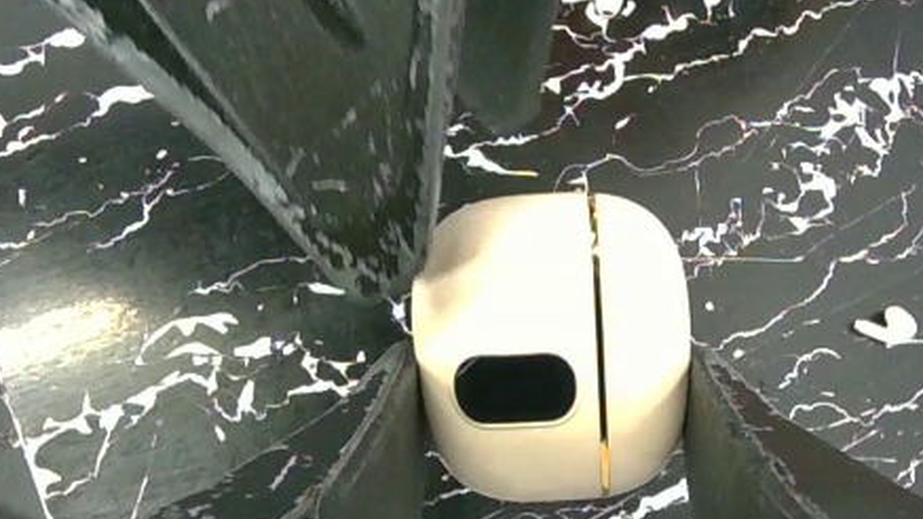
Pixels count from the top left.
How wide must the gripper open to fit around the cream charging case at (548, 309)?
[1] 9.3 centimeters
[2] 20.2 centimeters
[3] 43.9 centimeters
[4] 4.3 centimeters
[4] 4.3 centimeters
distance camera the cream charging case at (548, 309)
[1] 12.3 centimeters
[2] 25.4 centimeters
[1] 12.3 centimeters
